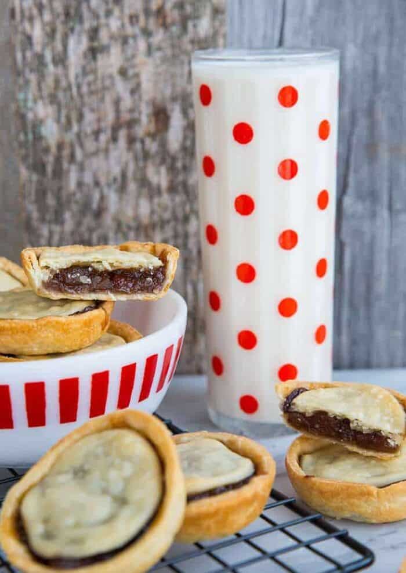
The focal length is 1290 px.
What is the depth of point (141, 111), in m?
0.671
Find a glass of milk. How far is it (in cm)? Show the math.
Pixel: (264, 225)
Opposite edges: (261, 434), (270, 51)
Size in the image = √((270 − 261)² + (434 − 51)²) = 383 px
True size ≈ 17.7 cm
Distance = focal length × true size / size in the image = 1290 × 17.7 / 383 = 59.6 cm
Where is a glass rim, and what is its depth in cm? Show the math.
Pixel: (265, 55)
Opposite edges: (192, 55), (339, 54)
Size in the image = √((339 − 192)² + (55 − 54)²) = 147 px
True size ≈ 6.7 cm
Distance = focal length × true size / size in the image = 1290 × 6.7 / 147 = 58.8 cm
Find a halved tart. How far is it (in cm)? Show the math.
Pixel: (101, 271)
Opposite edges: (25, 271), (176, 270)
Size in the image = √((176 − 25)² + (271 − 270)²) = 151 px
True size ≈ 6.5 cm
Distance = focal length × true size / size in the image = 1290 × 6.5 / 151 = 55.5 cm
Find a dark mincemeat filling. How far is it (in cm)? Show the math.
Pixel: (107, 280)
Opposite edges: (43, 282), (165, 277)
Size in the image = √((165 − 43)² + (282 − 277)²) = 122 px
True size ≈ 5.3 cm
Distance = focal length × true size / size in the image = 1290 × 5.3 / 122 = 56.0 cm
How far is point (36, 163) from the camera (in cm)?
68.1
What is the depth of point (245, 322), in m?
0.607
